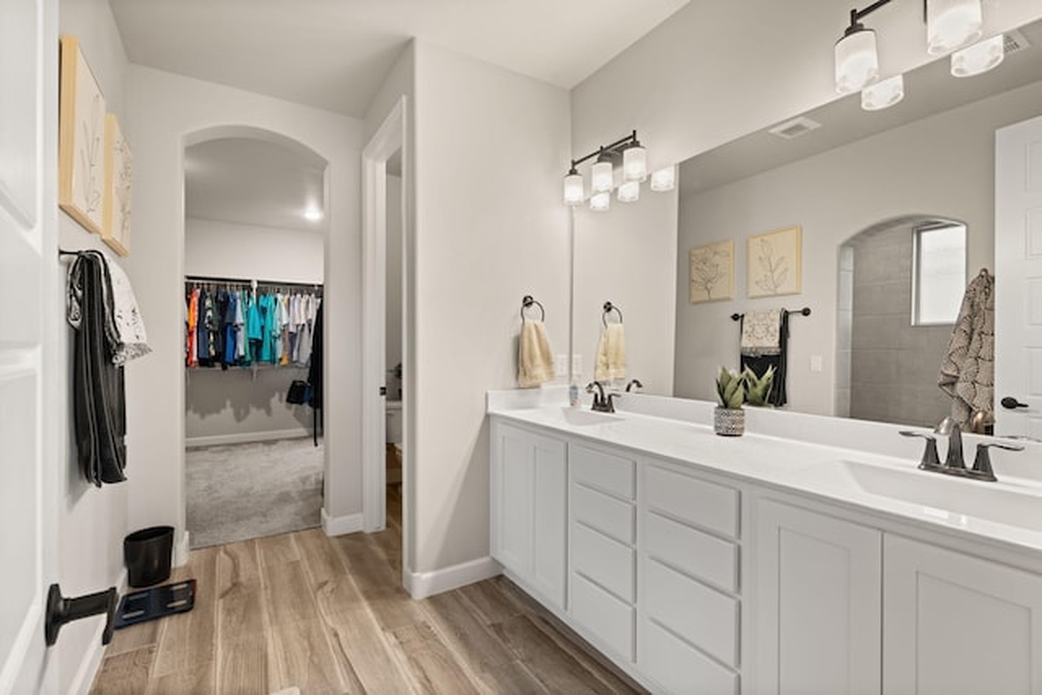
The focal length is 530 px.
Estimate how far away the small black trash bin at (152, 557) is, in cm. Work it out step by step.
Endpoints: (149, 527), (149, 586)
Actual size ~ 29.4 cm
Size in pixels = 586 - 527 = 59 px
Distance = focal length * actual size / size in pixels = 530 * 29.4 / 59 = 264.1 cm
